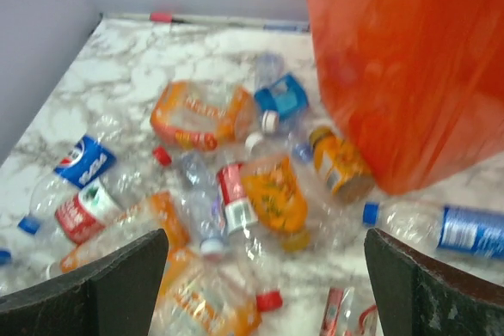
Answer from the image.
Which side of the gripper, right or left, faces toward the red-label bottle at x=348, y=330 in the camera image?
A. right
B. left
A
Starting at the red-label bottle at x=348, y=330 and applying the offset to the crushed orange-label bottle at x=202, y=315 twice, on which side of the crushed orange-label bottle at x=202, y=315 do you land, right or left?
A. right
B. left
B
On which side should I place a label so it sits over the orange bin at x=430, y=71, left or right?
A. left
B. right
B
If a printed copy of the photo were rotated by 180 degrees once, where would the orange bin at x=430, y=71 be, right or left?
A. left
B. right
A
